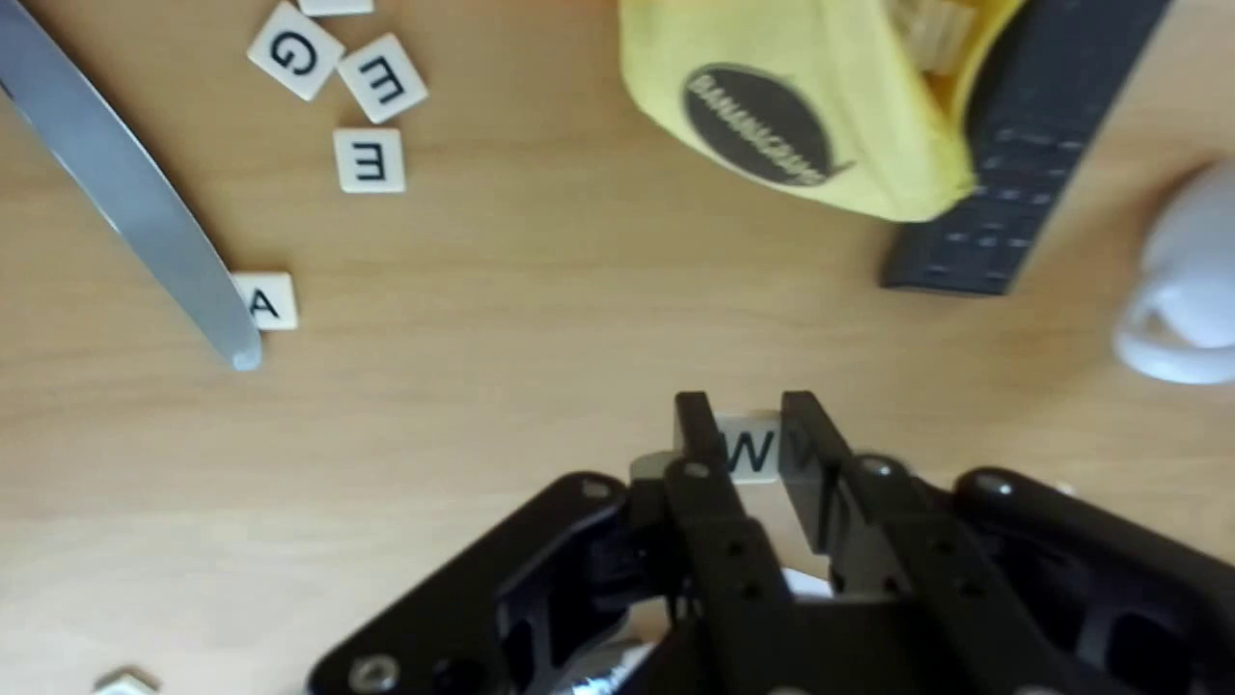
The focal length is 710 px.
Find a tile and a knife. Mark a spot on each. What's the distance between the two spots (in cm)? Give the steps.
Tile: at (274, 306), depth: about 22.8 cm
Knife: at (133, 200), depth: about 20.5 cm
Gap across the image: about 4.1 cm
Depth gap = 22.8 - 20.5 = 2.3 cm
Straight-line distance = sqrt(gap across the image^2 + depth gap^2) = sqrt(4.1^2 + 2.3^2) = 4.7 cm
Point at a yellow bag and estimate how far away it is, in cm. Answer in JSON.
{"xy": [859, 97], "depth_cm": 18.5}
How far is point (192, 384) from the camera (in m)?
0.24
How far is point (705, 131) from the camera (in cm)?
19.9
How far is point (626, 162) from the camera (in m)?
0.23
